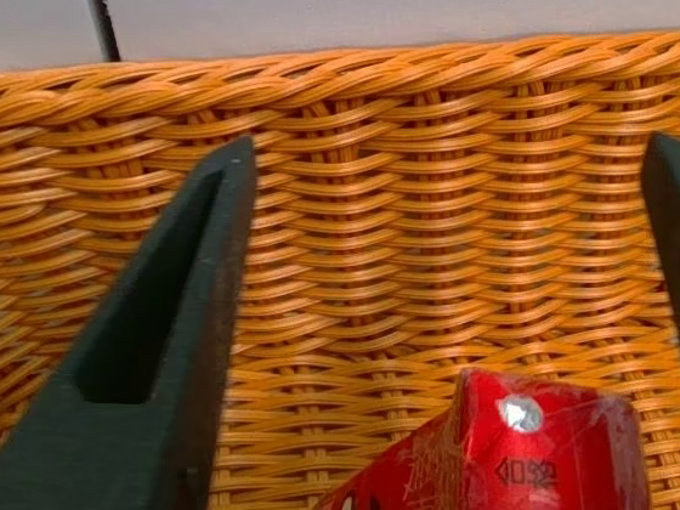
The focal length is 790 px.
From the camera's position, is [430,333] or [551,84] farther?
[430,333]

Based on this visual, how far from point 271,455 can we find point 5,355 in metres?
0.073

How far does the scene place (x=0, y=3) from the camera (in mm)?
158

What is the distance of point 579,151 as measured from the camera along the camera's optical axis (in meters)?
0.189

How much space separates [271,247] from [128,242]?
0.114ft

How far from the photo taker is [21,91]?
166 millimetres

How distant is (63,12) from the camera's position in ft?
0.532

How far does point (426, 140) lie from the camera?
182mm

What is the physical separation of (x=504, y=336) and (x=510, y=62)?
0.087 meters

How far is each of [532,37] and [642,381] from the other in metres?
0.105

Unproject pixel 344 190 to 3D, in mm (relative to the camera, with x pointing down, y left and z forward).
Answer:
(-16, -1, 188)

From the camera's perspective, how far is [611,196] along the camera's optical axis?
0.199 m

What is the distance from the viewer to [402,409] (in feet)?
0.713

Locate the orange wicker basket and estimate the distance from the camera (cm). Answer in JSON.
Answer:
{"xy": [373, 72], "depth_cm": 17.0}

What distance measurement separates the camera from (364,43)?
0.179m

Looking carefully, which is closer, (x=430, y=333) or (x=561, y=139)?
(x=561, y=139)

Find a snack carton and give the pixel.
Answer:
[548,492]

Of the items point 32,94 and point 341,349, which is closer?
point 32,94

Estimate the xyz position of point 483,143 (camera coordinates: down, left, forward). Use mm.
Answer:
(-26, -34, 184)
